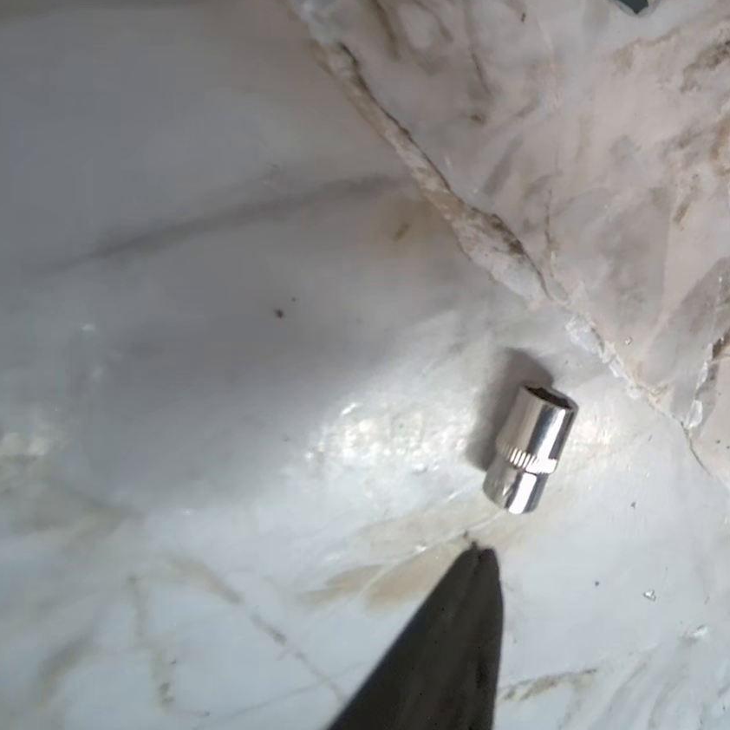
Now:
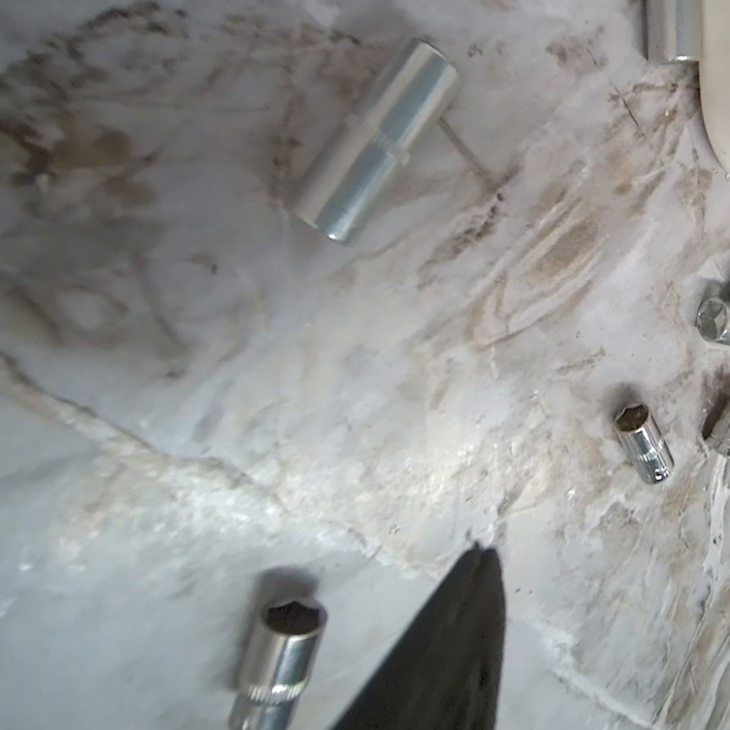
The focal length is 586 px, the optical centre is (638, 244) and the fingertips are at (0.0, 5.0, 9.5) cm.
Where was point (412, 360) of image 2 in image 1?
[665, 165]
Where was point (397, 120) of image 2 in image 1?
out of view
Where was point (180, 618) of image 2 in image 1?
[450, 375]
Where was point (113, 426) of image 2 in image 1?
[424, 157]
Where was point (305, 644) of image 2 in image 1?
[563, 421]
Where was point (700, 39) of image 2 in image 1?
out of view
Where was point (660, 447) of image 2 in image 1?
out of view
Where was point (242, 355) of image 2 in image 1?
[533, 115]
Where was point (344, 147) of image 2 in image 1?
out of view
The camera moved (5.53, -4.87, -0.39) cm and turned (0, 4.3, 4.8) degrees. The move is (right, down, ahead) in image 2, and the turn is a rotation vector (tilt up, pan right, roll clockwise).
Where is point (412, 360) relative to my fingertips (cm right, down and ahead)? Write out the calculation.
In image 1: (665, 165)
Lens distortion: small
Corrected for the turn = (665, 165) rotated by (0, -4.3, -4.8) degrees = (614, 165)
Disparity in x = 614 - 412 = 202 px
Pixels from centre = 614 - 638 = -24 px
Depth = (focal length × move right - pixels from centre × move ahead) / disparity = (586 × 5.53 - (-24) × (-0.39)) / 202 = (3240.58 - 9.36) / 202 = 3231.22 / 202 = 16.0 cm
Right of the camera ≈ -6.2 cm
Down from the camera ≈ 2.9 cm
Offset = (right, down, depth) - fingertips = (-6.2, 2.9, 16.0) - (0.0, 5.0, 9.5) = (-6.2, -2.1, 6.5) cm
Between the fingers? no
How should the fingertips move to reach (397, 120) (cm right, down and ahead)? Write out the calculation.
In image 1: out of view, so can't triangulate
Depth by eye ≈ 13.3 cm
Right of the camera ≈ -5.5 cm
Down from the camera ≈ -2.6 cm
Offset = (right, down, depth) - fingertips = (-5.5, -2.6, 13.3) - (0.0, 5.0, 9.5) = (-5.5, -7.6, 3.8) cm
Between the fingers? no
